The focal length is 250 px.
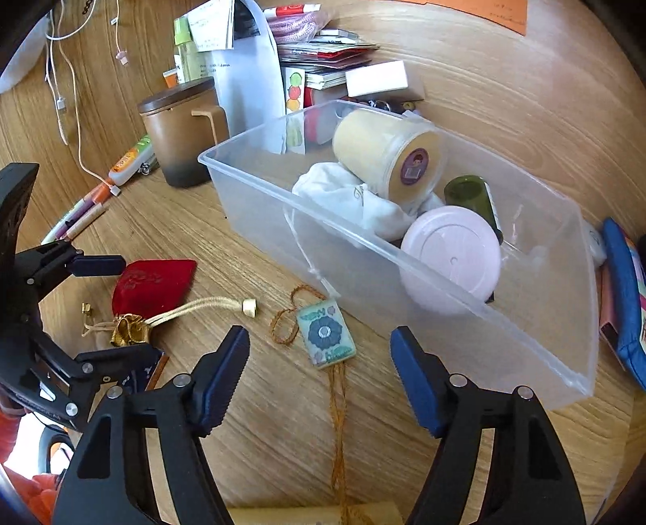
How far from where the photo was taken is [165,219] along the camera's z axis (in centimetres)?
22.2

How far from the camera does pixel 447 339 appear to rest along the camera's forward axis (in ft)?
0.33

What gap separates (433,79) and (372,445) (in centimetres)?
36.6

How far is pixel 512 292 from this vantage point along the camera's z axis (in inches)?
6.30

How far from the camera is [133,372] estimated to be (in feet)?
0.39

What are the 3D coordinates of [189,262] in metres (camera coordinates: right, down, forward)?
(-0.105, -0.005, 0.184)

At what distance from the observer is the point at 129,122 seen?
0.26m

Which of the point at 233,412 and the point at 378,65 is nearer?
the point at 233,412

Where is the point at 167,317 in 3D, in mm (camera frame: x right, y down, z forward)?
(-104, 34, 146)

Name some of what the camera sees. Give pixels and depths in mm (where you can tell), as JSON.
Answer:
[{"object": "yellow cylinder", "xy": [384, 154], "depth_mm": 139}, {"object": "floral charm", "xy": [326, 335], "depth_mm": 137}, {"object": "pink lidded jar", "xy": [452, 259], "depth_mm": 120}, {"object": "clear plastic bin", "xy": [323, 250]}]

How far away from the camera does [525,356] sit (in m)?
0.07

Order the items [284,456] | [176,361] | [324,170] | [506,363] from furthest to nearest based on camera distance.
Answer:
[324,170] > [176,361] > [284,456] > [506,363]

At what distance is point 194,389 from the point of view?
6.6 centimetres

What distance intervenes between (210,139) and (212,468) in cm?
28.5

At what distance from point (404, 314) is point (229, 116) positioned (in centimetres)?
35.0

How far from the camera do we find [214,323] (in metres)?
0.15

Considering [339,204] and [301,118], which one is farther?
[301,118]

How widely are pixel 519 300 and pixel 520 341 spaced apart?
129 millimetres
